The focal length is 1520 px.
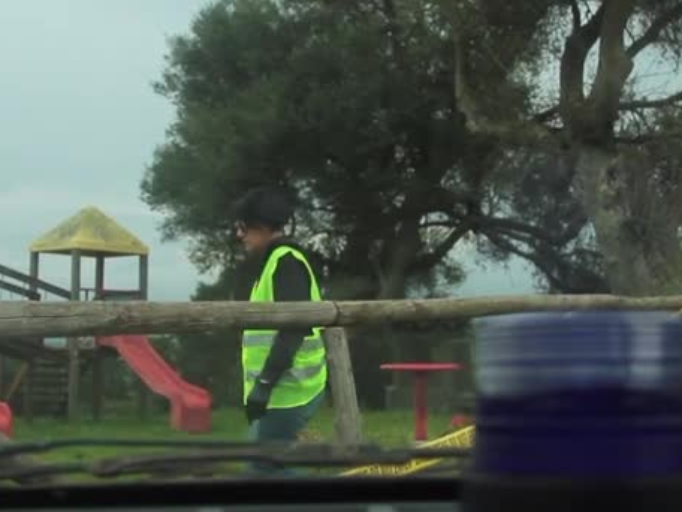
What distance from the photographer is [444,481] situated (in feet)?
9.86

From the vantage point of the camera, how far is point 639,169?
24937 mm

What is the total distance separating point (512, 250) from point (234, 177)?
5.98 m

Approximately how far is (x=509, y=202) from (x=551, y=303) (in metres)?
23.3

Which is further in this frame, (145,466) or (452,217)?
(452,217)

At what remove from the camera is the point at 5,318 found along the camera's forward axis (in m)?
4.88

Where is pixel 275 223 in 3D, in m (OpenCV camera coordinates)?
(-0.25, -0.12, 5.87)

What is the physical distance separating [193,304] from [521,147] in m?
21.3

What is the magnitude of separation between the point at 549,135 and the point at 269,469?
22979mm

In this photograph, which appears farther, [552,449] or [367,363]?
[367,363]

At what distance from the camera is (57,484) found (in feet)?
9.50

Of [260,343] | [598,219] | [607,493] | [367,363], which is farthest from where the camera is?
[598,219]

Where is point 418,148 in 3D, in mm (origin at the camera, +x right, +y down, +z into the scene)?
(1602, -2224, 31517)

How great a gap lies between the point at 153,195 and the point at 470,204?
7221 mm

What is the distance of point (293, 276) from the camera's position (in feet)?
19.1

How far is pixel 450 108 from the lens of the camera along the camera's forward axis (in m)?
30.7

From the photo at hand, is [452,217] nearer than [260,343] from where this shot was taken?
No

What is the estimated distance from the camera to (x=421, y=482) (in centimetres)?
300

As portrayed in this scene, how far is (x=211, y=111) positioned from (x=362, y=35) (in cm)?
385

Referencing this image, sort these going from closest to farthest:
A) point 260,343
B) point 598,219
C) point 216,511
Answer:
1. point 216,511
2. point 260,343
3. point 598,219

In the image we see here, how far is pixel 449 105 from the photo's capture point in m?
30.7

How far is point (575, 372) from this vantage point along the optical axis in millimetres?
1574

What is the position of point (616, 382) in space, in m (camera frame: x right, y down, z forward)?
(0.29, 0.13, 1.57)
